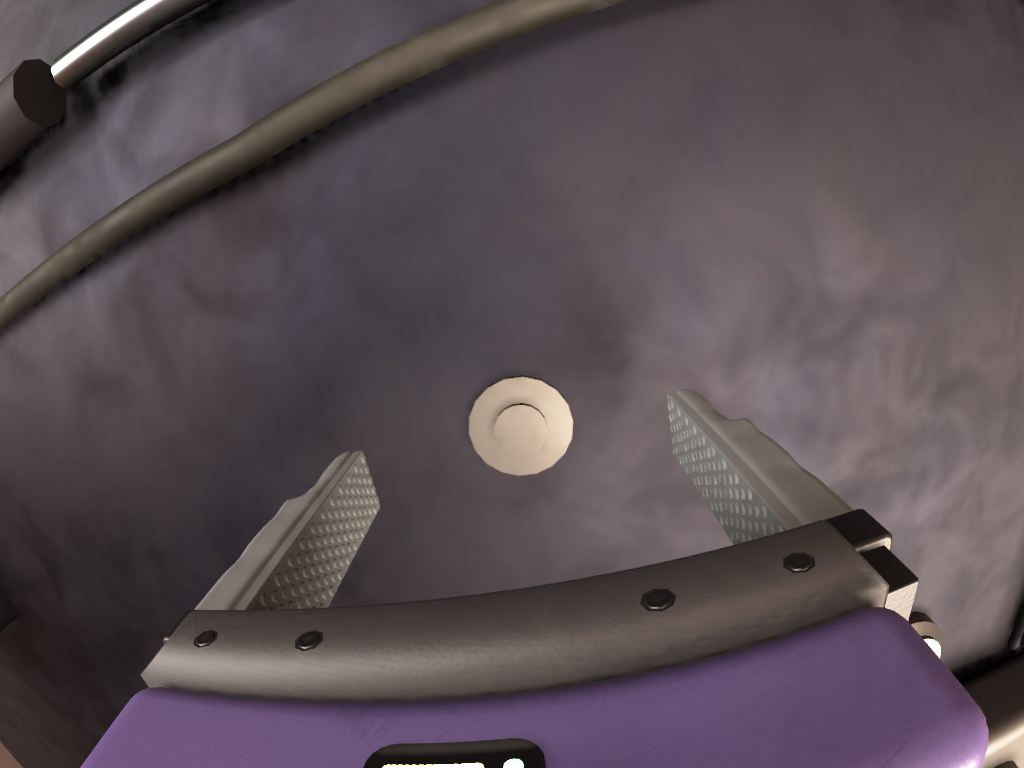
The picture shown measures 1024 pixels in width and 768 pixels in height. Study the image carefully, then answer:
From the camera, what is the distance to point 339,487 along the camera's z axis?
15.8 centimetres

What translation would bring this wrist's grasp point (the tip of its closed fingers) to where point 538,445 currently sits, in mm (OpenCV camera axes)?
(9, 1, 32)

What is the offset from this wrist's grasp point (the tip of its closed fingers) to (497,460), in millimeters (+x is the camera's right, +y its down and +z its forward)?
(-8, 8, 37)

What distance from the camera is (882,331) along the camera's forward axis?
20.4 centimetres

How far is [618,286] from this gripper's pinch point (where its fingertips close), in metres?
0.079

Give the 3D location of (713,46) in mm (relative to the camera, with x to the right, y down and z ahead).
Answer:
(85, -142, 176)

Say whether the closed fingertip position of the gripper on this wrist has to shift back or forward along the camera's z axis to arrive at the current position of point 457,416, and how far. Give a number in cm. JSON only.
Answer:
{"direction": "forward", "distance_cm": 3.6}

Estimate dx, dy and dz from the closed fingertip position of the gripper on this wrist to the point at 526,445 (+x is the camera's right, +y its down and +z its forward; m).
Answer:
(0.004, 0.001, 0.032)

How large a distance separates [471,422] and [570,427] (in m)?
0.042

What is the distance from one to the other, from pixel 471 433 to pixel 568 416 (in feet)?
0.136

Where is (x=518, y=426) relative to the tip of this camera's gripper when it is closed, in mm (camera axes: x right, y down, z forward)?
(1, -8, 30)

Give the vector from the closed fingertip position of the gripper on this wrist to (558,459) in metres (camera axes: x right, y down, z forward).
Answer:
(0.018, 0.007, 0.037)

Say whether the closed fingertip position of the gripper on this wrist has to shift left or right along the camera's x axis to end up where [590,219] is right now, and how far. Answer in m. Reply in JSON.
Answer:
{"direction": "right", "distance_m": 0.029}

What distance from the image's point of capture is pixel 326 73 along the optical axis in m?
0.183

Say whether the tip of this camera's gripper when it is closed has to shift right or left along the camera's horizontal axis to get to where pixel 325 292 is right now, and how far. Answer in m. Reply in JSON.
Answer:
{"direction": "left", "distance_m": 0.081}

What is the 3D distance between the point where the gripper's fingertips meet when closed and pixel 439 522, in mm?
72

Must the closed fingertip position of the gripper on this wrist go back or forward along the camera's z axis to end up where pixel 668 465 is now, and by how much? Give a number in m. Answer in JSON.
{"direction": "forward", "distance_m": 0.039}

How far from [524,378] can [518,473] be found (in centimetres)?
4.2

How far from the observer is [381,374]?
21.6 cm

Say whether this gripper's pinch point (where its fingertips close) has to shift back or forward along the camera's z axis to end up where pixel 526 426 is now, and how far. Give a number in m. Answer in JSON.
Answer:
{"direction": "forward", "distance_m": 0.030}
